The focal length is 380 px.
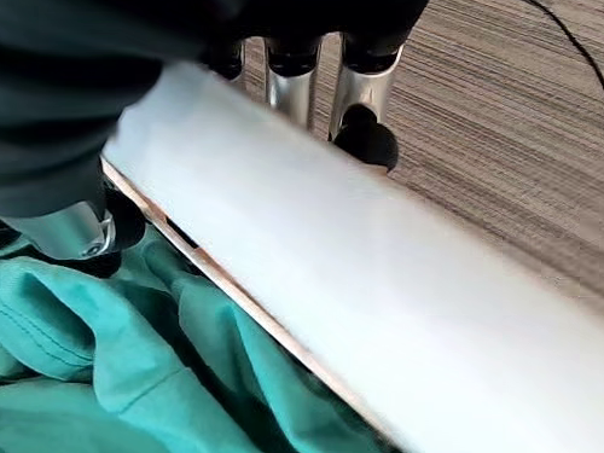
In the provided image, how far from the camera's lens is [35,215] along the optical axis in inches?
2.60

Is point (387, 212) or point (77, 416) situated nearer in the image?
point (387, 212)

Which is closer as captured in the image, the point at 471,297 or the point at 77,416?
the point at 471,297

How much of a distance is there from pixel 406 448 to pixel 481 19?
2.831 feet

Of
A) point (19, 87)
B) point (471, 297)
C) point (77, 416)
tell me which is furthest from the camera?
point (77, 416)

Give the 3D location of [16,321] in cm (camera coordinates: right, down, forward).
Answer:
(-9.9, 3.3, 12.1)

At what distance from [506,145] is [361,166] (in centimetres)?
67.1

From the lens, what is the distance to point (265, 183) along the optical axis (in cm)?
7.2

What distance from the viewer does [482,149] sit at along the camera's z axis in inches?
25.98

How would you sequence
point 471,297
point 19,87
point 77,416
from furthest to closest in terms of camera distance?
point 77,416, point 471,297, point 19,87

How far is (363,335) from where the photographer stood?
0.069 m

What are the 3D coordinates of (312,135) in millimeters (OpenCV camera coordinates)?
(2, -18, 76)

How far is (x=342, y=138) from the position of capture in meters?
0.108

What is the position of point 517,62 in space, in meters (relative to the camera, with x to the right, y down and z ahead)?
(0.365, -0.282, 0.719)

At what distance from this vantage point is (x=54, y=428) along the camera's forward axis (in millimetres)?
120

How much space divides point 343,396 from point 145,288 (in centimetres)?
8.4

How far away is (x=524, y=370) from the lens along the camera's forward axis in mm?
64

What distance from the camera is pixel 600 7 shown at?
0.748 m

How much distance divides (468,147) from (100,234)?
26.38 inches

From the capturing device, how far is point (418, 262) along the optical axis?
0.069 m

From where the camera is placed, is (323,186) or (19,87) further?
(323,186)

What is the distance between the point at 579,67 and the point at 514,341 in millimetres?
816

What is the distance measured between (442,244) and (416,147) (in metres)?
0.637
